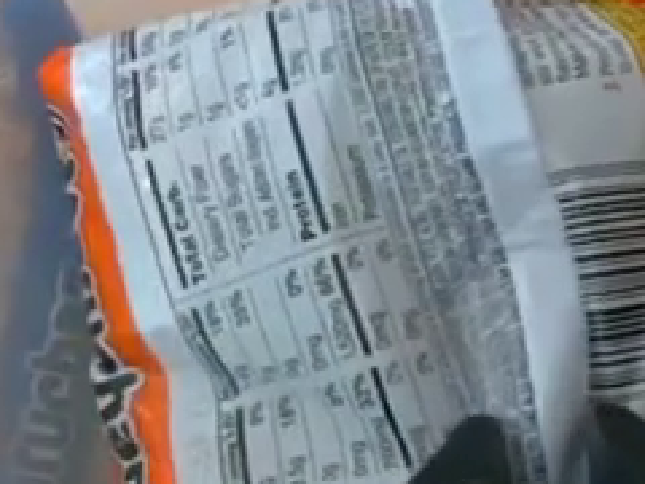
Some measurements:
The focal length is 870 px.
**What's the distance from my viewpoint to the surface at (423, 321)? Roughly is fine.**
4 inches

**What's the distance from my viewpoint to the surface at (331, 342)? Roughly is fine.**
4 inches

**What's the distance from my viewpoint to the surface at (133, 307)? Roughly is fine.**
4 inches

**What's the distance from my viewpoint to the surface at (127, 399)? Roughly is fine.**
4 inches

